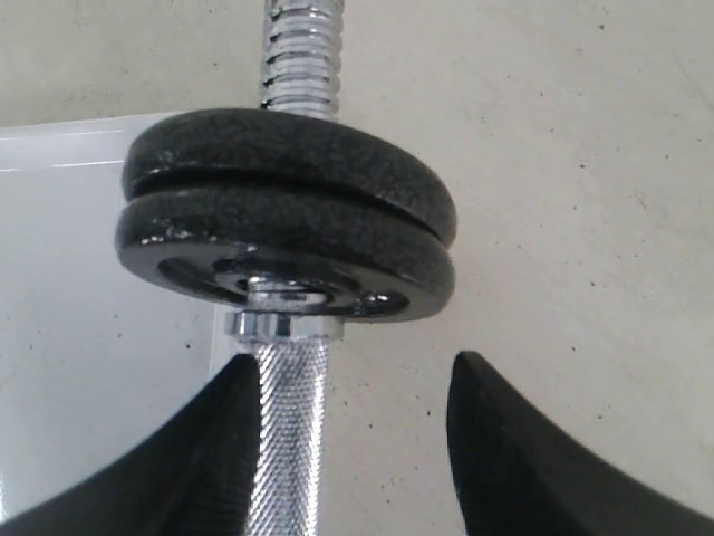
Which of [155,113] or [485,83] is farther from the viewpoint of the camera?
[155,113]

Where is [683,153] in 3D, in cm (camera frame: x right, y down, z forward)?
(10.3, -2.8, 17.4)

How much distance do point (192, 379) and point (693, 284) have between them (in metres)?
0.171

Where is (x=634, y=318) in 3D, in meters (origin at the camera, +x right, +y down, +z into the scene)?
(0.086, 0.023, 0.170)

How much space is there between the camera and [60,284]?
0.231 metres

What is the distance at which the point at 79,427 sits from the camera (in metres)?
0.217

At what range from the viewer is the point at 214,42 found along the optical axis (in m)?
0.233

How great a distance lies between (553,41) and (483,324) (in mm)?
101

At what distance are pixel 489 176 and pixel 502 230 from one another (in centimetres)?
1.9

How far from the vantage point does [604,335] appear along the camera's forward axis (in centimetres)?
17.2

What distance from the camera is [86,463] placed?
213mm

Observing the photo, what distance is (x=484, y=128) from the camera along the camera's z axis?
192 millimetres

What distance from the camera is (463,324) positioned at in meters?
0.184

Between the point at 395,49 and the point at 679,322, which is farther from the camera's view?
the point at 395,49

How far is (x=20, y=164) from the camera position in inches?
9.79

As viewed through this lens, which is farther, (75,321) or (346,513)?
(75,321)

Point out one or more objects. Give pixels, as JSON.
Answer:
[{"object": "black plate", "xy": [279, 158]}]

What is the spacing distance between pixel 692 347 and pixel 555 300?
0.131 feet
